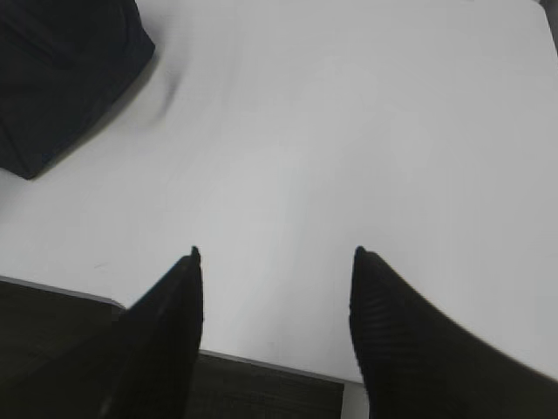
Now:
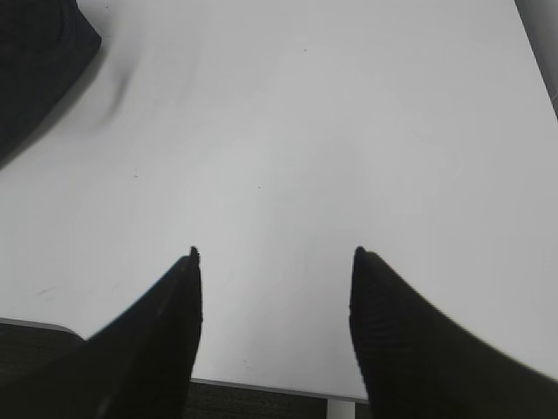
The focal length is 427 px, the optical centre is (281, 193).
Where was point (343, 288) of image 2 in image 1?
hidden
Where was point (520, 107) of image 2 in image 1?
[548, 125]
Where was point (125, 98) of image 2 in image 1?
[174, 100]
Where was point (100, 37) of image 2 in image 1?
[154, 44]
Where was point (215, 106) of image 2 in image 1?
[255, 111]
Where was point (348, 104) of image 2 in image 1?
[379, 114]
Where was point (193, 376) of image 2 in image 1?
[221, 353]
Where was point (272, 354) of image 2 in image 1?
[294, 339]
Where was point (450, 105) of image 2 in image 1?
[478, 119]
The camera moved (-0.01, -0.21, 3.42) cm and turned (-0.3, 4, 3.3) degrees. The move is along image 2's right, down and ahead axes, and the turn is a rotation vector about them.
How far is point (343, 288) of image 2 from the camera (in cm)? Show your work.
In image 1: hidden, so can't triangulate
Estimated depth ≈ 35.4 cm
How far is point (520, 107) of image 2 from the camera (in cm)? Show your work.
In image 1: (548, 125)
Lens distortion: small
With the camera's turn undone = (548, 125) rotated by (0.3, -4, -3.3) degrees = (504, 112)
Parallax in x = 504 - 520 = -16 px
Pixels from centre = 504 - 281 = 223 px
Depth = (focal length · move right - pixels from centre · move ahead) / parallax = (427 · (-0.01) - 223 · 3.42) / (-16) = (-4.27 - 762.66) / (-16) = -766.93 / (-16) = 47.9 cm
